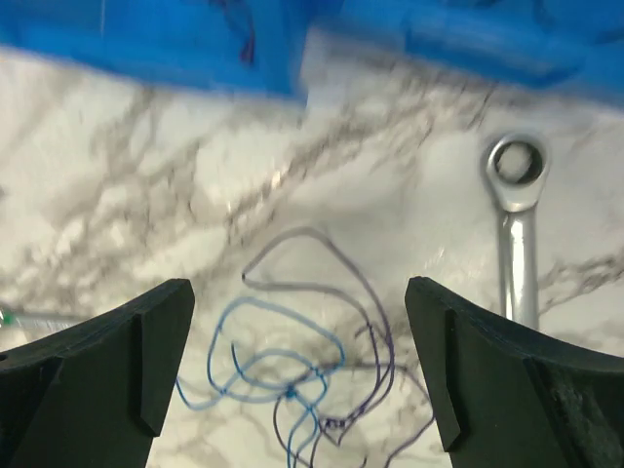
Which lies at the greater depth: point 182,47 or point 411,227? Answer in a sentence. The more distant is point 411,227.
What's the depth of point 450,239 in this frame? Tell me briefly. Maybe 22.6 centimeters.
distance from point 312,45 to point 412,238? Answer in a sentence. I'd say 12.6 centimeters.
camera to point 312,45 distance pls
Tell me briefly. 21.8 centimeters or so.
Compare the depth of point 552,453 and point 332,237. Which is farther? Tell me briefly. Point 332,237, I'd say.
Point 412,238: more than 55 centimeters from the lens or not? nope
For the log: distance between point 450,239 and point 552,453? Answer in a sentence. They're about 17.0 centimeters apart.
